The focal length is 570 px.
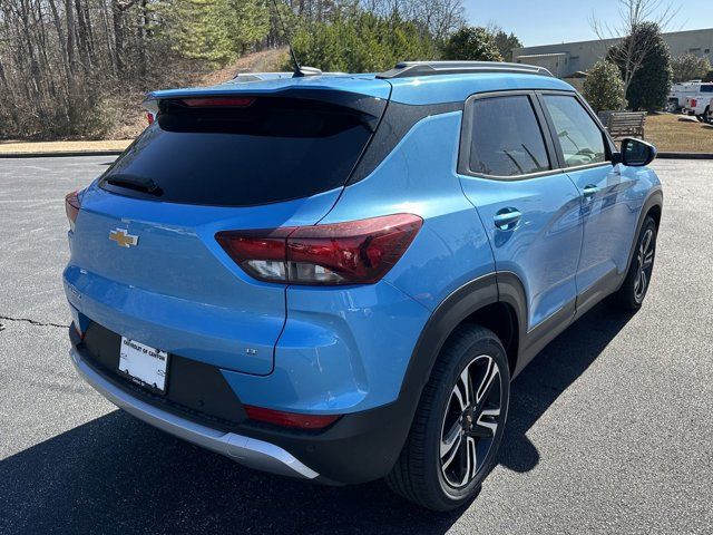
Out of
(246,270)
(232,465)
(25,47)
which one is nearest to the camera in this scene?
(246,270)

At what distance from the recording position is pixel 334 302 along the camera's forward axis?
1812mm

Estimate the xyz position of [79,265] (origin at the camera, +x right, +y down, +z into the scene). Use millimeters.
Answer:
(-1218, -7, 2508)

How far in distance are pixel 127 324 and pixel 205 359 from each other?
43 cm

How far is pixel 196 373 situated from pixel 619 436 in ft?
7.34

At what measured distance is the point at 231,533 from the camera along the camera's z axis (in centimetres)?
234

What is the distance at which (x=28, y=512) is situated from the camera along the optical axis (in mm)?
2471

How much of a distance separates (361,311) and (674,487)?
183 cm

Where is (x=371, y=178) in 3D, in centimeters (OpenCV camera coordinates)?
(5, -31, 198)

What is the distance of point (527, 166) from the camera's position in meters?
2.85

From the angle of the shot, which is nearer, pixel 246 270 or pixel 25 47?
pixel 246 270

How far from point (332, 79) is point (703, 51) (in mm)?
71813

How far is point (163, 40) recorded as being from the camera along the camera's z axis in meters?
30.3

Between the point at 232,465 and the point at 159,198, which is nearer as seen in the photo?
the point at 159,198

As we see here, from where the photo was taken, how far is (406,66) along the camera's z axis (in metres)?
2.44

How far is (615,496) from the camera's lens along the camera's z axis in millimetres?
2539

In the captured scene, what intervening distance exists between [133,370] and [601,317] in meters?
3.77

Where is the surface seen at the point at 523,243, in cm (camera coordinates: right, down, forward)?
(76, -11, 259)

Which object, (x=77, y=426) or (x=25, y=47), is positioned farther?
(x=25, y=47)

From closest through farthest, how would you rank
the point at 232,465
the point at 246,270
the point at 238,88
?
the point at 246,270 → the point at 238,88 → the point at 232,465

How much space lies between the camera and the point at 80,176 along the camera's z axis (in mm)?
12609

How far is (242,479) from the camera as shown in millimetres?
2680

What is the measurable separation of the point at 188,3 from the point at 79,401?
32382mm
